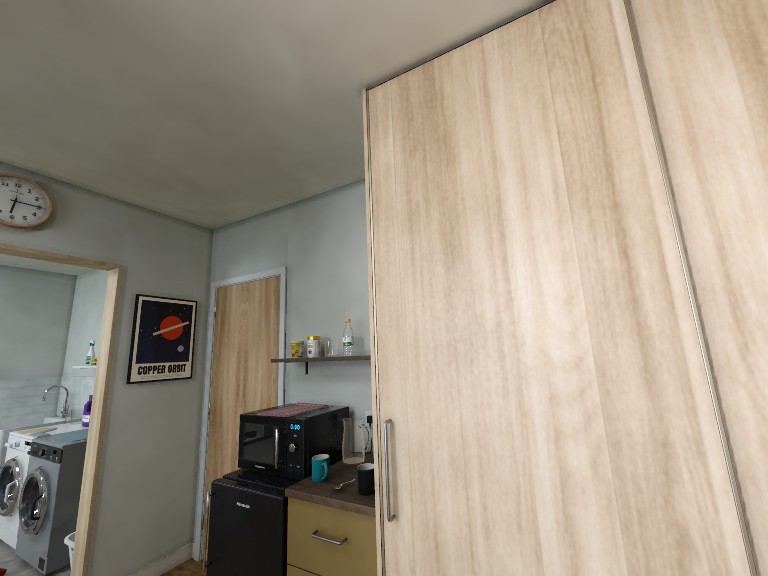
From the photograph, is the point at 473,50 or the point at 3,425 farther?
the point at 3,425

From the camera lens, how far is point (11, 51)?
3.945 feet

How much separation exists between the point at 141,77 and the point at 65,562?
3.286 m

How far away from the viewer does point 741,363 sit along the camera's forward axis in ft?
2.542

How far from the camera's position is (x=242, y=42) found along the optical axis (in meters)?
1.204

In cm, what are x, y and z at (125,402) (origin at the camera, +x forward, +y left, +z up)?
(220.2, 173.4, -76.8)

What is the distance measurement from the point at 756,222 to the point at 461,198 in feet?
2.421

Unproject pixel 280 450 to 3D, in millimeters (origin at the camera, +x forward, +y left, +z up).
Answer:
(1646, 519, -815)

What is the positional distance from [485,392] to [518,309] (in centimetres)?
27.3

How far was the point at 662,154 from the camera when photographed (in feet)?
2.873

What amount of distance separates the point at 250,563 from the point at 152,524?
1.339 m

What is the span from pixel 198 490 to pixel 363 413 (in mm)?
1648

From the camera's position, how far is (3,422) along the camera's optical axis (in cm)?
354.5

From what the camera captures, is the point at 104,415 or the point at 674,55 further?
the point at 104,415

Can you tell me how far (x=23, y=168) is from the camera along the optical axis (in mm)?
1914

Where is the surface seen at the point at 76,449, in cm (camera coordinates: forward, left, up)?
(249.2, 233.5, -122.6)

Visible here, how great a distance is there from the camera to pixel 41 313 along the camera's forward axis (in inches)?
154.15

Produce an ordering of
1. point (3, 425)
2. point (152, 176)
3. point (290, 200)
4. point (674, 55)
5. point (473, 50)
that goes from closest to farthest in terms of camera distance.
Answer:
point (674, 55)
point (473, 50)
point (152, 176)
point (290, 200)
point (3, 425)

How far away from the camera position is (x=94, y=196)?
2.197 m

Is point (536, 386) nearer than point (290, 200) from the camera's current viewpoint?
Yes

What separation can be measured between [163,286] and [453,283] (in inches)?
93.48

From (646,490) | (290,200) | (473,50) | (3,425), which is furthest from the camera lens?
(3,425)

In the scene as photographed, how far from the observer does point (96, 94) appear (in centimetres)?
141.0
